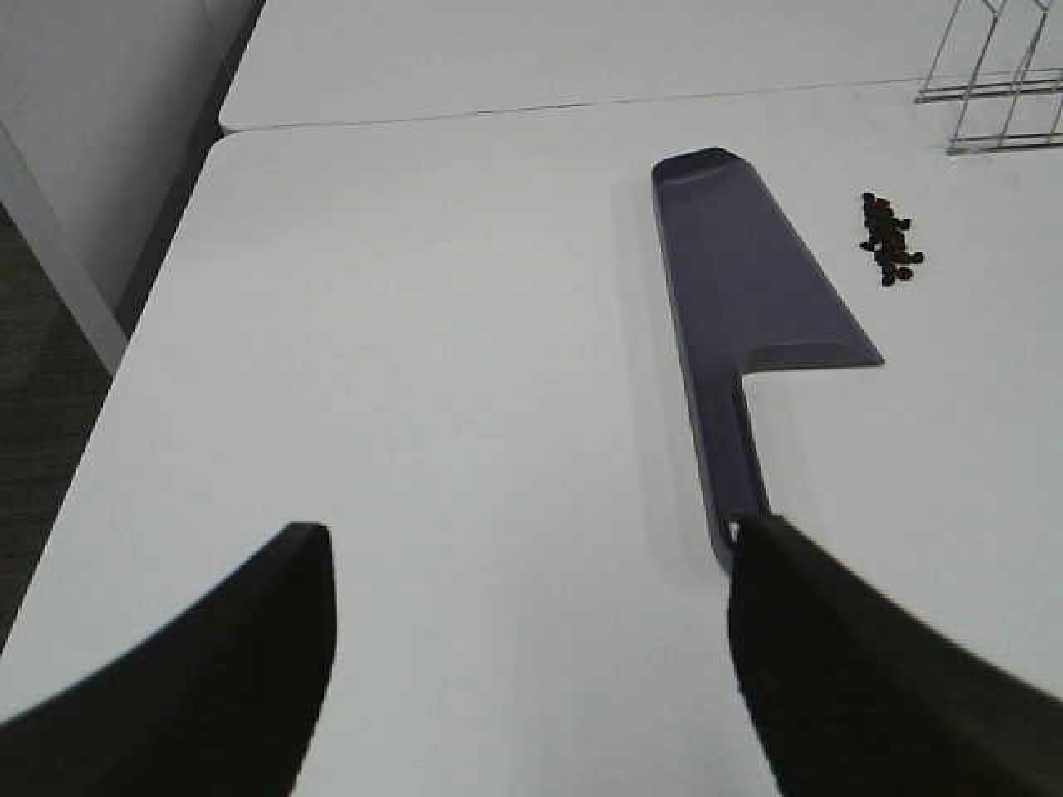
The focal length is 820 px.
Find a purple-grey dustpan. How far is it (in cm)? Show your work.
Position in the image: (748, 284)
Edge pixels: (682, 366), (865, 335)
Size in pixels = sqrt((865 - 682)**2 + (366 - 335)**2) = 186 px
Real size ~ 11.3 cm
Depth = focal length * real size / size in pixels = 820 * 11.3 / 186 = 49.8 cm
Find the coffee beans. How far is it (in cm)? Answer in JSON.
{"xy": [892, 239], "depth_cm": 54.8}
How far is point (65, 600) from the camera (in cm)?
40.1
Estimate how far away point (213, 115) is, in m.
0.780
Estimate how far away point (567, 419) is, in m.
0.460
